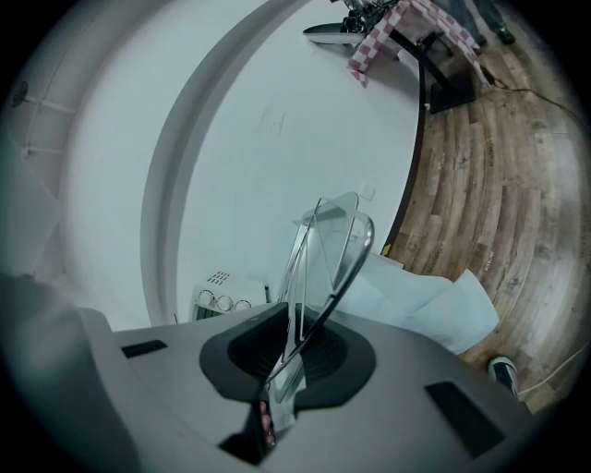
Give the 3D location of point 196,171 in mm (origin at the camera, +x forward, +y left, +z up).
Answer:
(585, 495, 324)

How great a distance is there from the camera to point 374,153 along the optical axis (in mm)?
713

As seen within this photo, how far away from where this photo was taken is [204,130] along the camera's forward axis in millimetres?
542

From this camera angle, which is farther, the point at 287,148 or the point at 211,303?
the point at 287,148

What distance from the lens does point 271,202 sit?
2.227ft

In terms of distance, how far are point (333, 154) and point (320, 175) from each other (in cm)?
14.1

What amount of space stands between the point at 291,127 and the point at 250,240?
0.625 meters

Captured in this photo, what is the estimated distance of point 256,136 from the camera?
1.953 ft

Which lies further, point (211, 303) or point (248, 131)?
point (248, 131)

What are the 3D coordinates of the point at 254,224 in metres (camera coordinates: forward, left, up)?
(0.687, 0.201, 0.058)

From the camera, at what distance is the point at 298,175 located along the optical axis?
2.201 ft

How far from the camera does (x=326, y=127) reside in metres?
0.635

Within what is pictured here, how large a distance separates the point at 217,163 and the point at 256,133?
24.5cm

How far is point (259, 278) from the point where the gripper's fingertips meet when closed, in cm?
69.4

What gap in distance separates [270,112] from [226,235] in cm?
67.6

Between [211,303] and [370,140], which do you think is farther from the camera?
[370,140]

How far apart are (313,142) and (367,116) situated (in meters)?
0.434

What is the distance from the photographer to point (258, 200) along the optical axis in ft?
2.187

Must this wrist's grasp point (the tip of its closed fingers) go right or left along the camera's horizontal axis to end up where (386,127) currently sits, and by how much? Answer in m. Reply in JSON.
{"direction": "right", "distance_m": 0.619}

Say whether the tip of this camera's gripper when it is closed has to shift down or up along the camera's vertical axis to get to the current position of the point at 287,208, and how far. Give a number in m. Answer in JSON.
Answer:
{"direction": "up", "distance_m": 0.190}

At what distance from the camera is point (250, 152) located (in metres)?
0.611

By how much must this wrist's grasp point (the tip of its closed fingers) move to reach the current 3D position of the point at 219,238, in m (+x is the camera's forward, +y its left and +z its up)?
(0.569, 0.382, 0.036)

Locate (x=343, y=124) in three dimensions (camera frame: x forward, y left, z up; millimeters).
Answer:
(645, -282, 631)

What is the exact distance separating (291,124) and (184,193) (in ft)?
2.157

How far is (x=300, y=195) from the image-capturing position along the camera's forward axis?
693 mm
